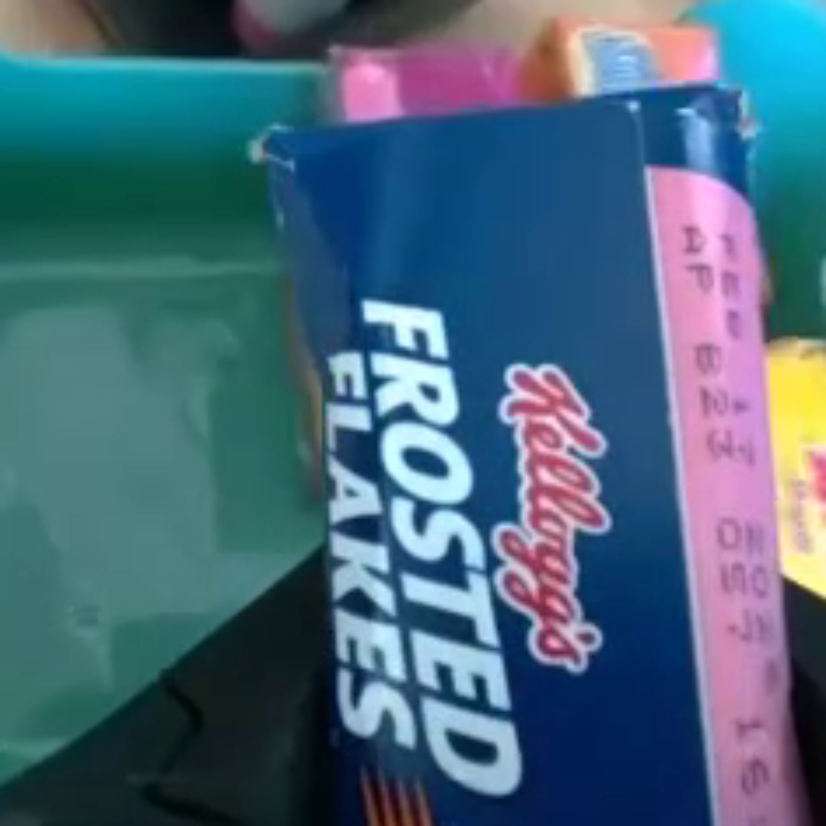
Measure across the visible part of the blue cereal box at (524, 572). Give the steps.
Real size: about 2.9 cm
Opposite edges: (329, 586), (775, 556)
Apparent size = sqrt((775 - 329)^2 + (586 - 556)^2) = 447 px
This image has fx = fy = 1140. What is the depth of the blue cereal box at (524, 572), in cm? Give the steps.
Depth = focal length * real size / apparent size = 1140 * 2.9 / 447 = 7.4 cm
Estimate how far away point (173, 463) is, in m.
0.319
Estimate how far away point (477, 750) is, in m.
0.071
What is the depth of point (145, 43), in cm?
35.6
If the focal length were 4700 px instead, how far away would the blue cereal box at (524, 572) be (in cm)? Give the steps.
Depth = focal length * real size / apparent size = 4700 * 2.9 / 447 = 30.5 cm
